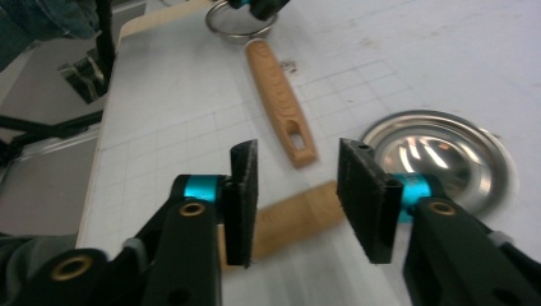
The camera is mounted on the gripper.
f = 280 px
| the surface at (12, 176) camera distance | 119 centimetres |
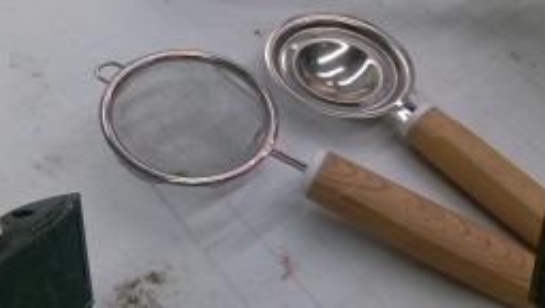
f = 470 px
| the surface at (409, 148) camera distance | 22 centimetres |
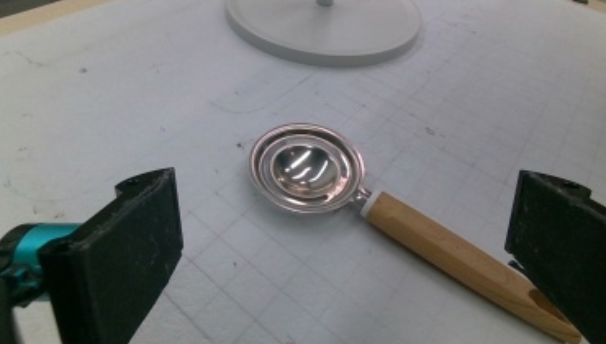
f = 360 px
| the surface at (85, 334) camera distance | 6 centimetres |
